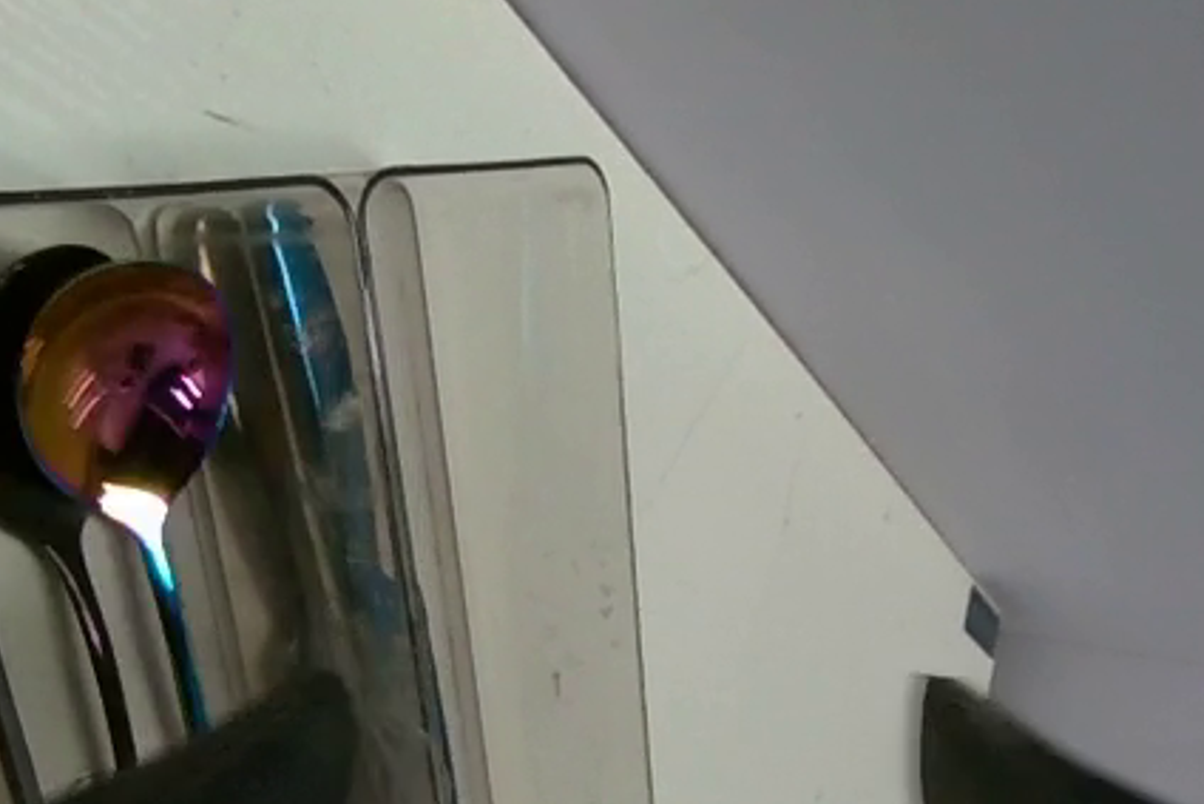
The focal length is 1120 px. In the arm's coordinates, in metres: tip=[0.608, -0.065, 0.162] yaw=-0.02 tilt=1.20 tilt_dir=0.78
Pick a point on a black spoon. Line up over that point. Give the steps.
Black spoon: at (26, 504)
Going straight down, the gripper lands at: (44, 607)
Error right in the image ~ -0.005 m
Error up in the image ~ 0.021 m
Image right, in the arm's axes = (cos(yaw), sin(yaw)) = (cos(-0.02), sin(-0.02)) = (1.000, -0.020)
Image up, in the arm's axes = (-sin(yaw), cos(yaw)) = (0.020, 1.000)
Move = error right * image right + error up * image up = -0.005 * (1.000, -0.020) + 0.021 * (0.020, 1.000) = (-0.005, 0.021) m
Goal = tip + move = (0.608, -0.065) + (-0.005, 0.021) = (0.603, -0.044) m
Length of the move = sqrt((-0.005)**2 + 0.021**2) = 0.022 m
Lined up to begin with (within 0.02 m)? 0.022 >= 0.02, so no
